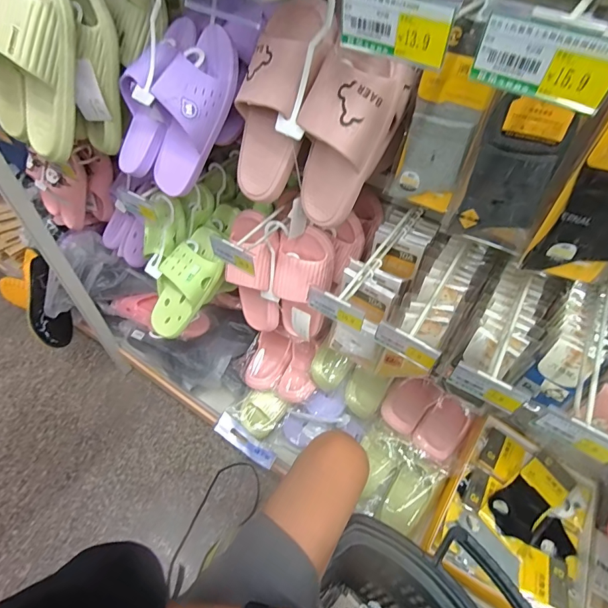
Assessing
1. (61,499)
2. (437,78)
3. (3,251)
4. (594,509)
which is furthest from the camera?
(3,251)

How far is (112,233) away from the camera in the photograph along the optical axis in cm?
98.6

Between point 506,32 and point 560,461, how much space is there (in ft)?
3.116

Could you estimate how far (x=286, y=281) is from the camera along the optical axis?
28.29 inches

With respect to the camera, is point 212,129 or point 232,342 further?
point 232,342

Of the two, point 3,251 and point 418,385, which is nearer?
point 418,385

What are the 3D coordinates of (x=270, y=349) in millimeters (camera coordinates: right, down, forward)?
(-84, 114, 975)

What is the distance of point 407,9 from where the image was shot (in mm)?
259

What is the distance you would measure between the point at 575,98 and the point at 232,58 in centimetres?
43.0

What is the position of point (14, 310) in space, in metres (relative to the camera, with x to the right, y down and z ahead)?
(-0.995, 0.024, 1.342)

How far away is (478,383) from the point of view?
0.455 m

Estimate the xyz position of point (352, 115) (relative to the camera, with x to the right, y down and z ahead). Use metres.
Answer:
(0.056, -0.215, 0.452)

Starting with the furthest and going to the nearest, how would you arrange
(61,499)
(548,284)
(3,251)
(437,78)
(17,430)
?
(3,251), (17,430), (61,499), (548,284), (437,78)

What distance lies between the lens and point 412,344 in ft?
1.584

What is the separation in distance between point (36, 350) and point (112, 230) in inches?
22.96

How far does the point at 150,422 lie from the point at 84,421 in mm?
189

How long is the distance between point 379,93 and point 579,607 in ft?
3.009

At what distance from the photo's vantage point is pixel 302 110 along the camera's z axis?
489mm

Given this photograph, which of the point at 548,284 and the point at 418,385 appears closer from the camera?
the point at 548,284

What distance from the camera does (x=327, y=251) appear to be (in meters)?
0.705

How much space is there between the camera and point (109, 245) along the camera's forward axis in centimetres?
98.0

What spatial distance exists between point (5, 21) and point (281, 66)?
350 mm

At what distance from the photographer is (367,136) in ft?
1.557
